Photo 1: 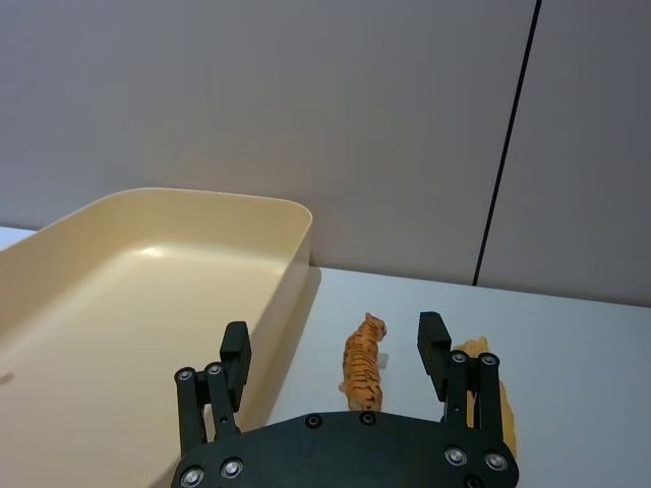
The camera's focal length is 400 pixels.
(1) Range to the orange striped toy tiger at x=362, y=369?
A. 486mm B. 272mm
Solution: B
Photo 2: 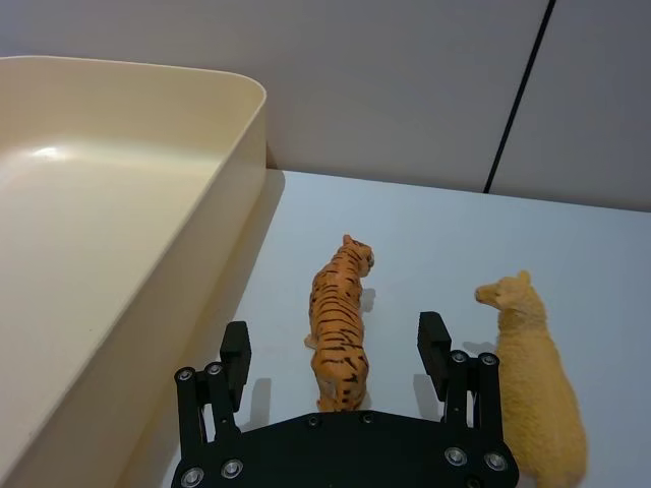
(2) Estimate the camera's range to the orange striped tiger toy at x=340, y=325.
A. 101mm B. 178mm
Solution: B
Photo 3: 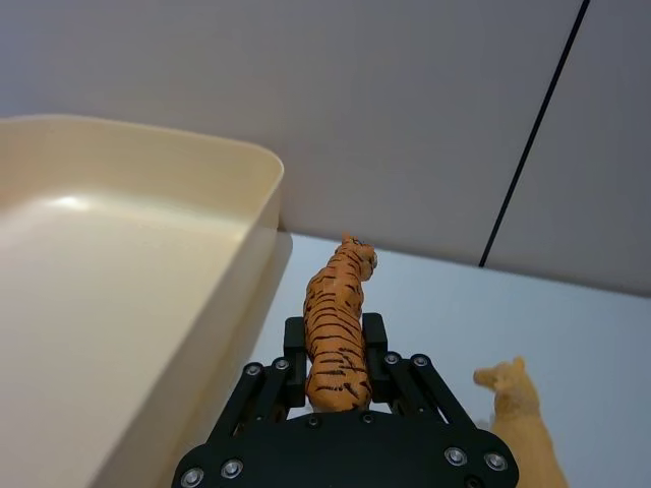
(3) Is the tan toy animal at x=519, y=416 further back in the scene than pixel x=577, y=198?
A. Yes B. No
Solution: B
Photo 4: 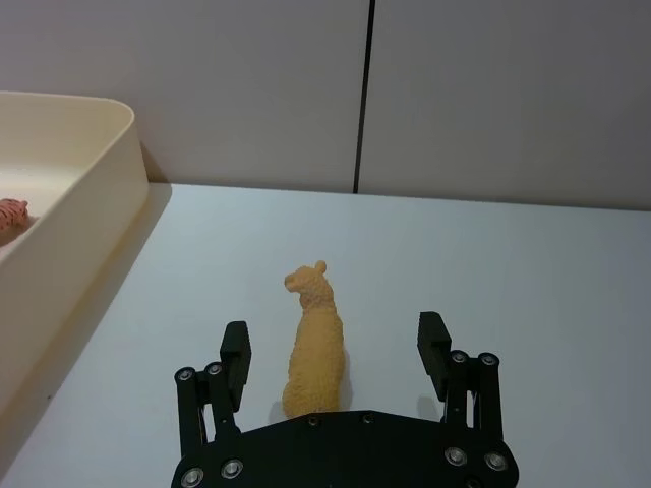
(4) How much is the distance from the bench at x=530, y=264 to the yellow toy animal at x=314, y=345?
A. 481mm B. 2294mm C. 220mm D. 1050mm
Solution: C
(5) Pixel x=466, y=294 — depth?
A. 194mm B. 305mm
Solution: B
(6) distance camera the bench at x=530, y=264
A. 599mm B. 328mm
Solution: B
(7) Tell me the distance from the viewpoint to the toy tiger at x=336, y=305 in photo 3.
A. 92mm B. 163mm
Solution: B
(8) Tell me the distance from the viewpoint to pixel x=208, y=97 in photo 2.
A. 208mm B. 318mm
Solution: B
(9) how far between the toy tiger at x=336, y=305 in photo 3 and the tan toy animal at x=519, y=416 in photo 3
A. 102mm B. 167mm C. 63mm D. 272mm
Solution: A
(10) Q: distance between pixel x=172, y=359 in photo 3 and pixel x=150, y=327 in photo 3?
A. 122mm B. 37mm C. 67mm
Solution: A
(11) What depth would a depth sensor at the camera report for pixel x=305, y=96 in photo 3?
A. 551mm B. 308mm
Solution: B
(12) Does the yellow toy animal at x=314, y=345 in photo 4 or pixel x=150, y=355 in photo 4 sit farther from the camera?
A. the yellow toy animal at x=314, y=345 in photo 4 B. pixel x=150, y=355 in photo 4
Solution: B
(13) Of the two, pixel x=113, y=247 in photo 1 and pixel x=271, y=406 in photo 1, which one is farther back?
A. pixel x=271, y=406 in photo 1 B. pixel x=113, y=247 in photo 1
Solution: B
